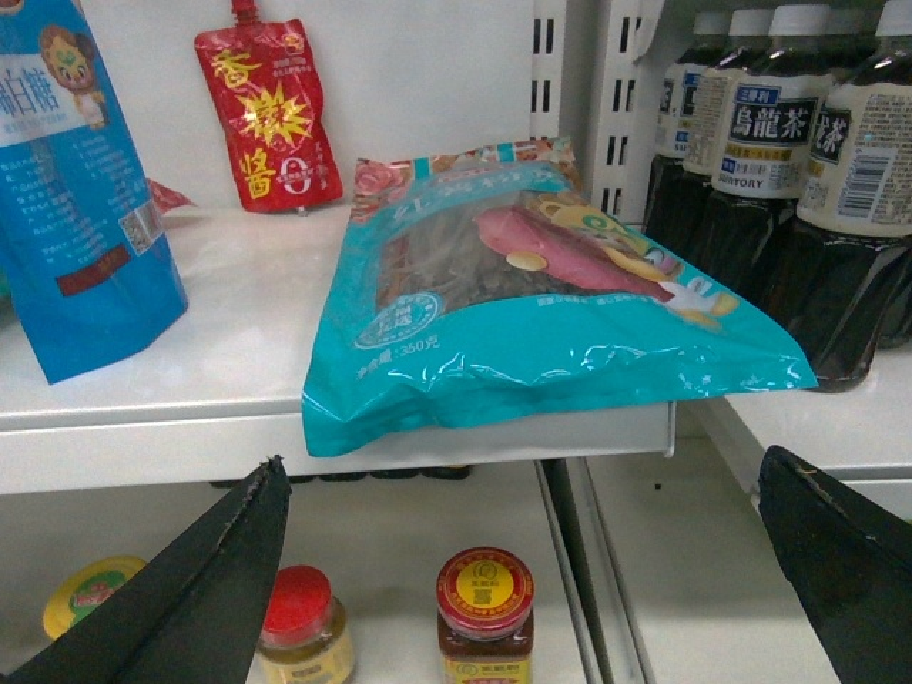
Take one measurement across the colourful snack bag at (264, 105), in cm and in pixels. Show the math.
True span ≈ 9.2 cm
Opposite edges: (219, 119), (321, 89)
Span in pixels = √((321 − 219)² + (119 − 89)²) = 106 px
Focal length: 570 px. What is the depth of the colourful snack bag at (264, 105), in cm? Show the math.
Depth = focal length × true span ÷ span in pixels = 570 × 9.2 ÷ 106 = 49.5 cm
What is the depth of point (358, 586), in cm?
53.9
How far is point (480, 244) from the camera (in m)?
0.311
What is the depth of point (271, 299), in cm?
35.6
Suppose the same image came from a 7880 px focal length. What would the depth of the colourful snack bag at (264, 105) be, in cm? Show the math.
Depth = focal length × true span ÷ span in pixels = 7880 × 9.2 ÷ 106 = 683.9 cm
